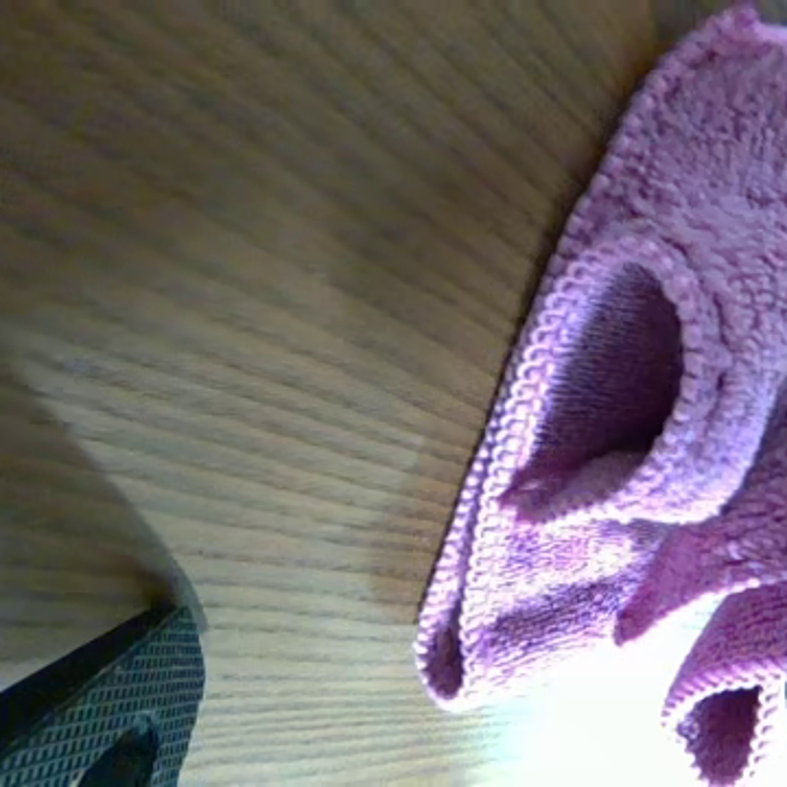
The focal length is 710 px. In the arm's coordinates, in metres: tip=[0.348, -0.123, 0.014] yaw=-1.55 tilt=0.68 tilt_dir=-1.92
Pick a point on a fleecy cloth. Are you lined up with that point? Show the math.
Fleecy cloth: at (772, 248)
Where the gripper would land, going straight down: (384, 525)
Gap right in the picture: about 0.056 m
Gap up in the picture: about 0.040 m
Picture right, in the arm's axes = (cos(yaw), sin(yaw)) = (cos(-1.55), sin(-1.55)) = (0.021, -1.000)
Picture up, in the arm's axes = (-sin(yaw), cos(yaw)) = (1.000, 0.021)
Move = gap right * picture right + gap up * picture up = 0.056 * (0.021, -1.000) + 0.040 * (1.000, 0.021) = (0.041, -0.055) m
Target = tip + move = (0.348, -0.123) + (0.041, -0.055) = (0.389, -0.178) m
Distance to move = sqrt(0.041^2 + (-0.055)^2) = 0.069 m
Lined up (within 0.02 m)? 0.069 >= 0.02, so no
